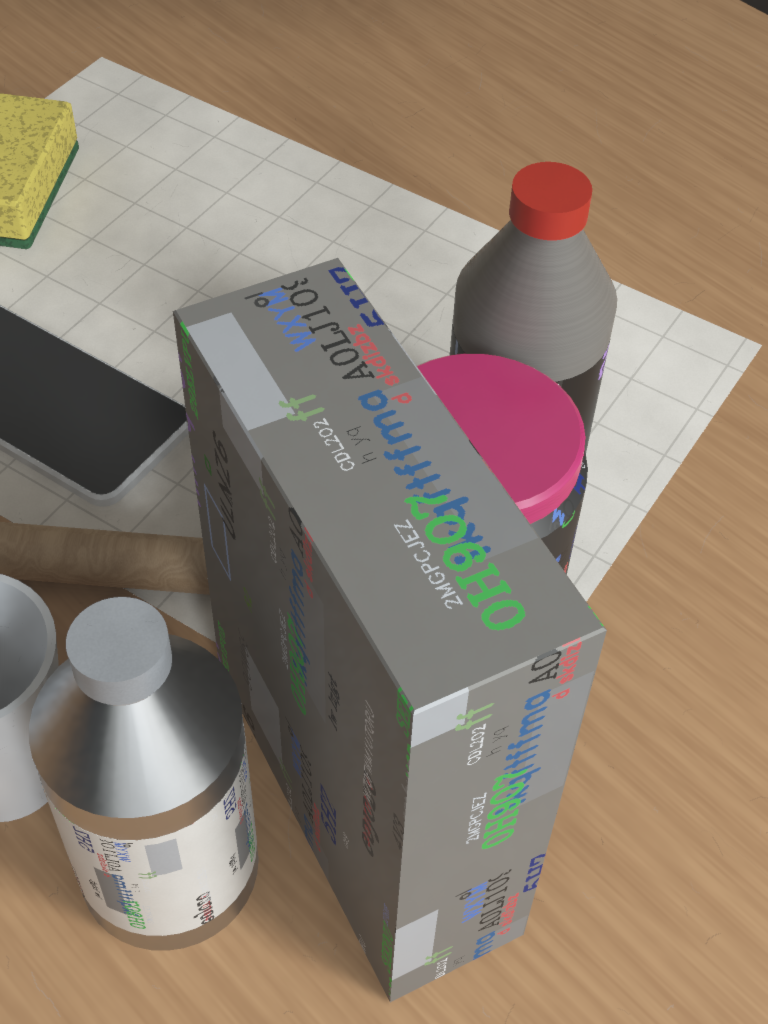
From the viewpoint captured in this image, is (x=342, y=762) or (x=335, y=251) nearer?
(x=342, y=762)

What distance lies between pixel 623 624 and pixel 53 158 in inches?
16.10

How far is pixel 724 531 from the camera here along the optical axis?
2.113 feet

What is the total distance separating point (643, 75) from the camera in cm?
86.5

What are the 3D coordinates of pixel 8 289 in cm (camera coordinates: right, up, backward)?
(-19.8, 11.8, -73.2)

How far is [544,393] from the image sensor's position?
0.526 m

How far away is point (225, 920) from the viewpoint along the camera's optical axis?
0.517m

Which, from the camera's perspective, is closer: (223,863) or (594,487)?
(223,863)

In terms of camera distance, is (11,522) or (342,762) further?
(11,522)

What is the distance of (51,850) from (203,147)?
1.441 feet

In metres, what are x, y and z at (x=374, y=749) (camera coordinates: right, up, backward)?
(-0.003, -0.067, -0.390)

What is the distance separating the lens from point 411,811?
1.261 ft

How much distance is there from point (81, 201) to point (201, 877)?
438mm

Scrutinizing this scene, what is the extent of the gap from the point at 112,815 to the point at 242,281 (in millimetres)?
380

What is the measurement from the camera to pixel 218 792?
0.445m

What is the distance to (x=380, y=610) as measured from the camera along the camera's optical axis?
0.359m

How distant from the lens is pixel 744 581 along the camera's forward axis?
0.627m

